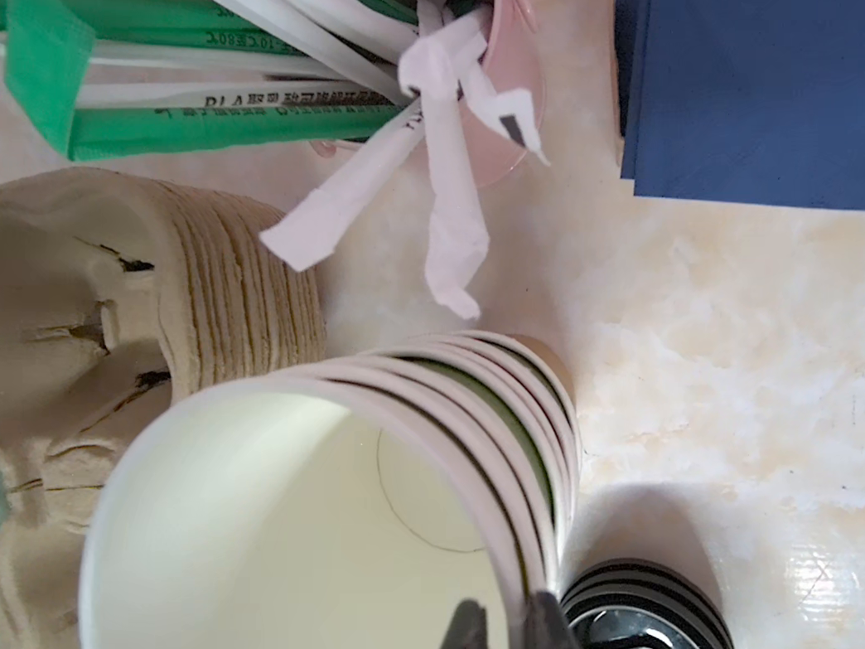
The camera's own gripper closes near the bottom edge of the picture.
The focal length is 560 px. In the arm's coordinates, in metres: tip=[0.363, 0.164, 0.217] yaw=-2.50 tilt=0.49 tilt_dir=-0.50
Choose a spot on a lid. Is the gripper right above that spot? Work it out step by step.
Lid: pixel (650, 633)
Where the gripper would land: (534, 565)
Gap right in the image ~ 0.030 m
Gap up in the image ~ -0.097 m
Image right, in the arm's axes = (cos(yaw), sin(yaw)) = (cos(-2.50), sin(-2.50)) = (-0.801, -0.598)
Image up, in the arm's axes = (-sin(yaw), cos(yaw)) = (0.598, -0.801)
Move = gap right * image right + gap up * image up = 0.030 * (-0.801, -0.598) + (-0.097) * (0.598, -0.801) = (-0.082, 0.060) m
Goal = tip + move = (0.363, 0.164) + (-0.082, 0.060) = (0.281, 0.224) m
Distance to move = sqrt((-0.082)**2 + 0.060**2) = 0.102 m
Lined up (within 0.02 m)? 0.102 >= 0.02, so no
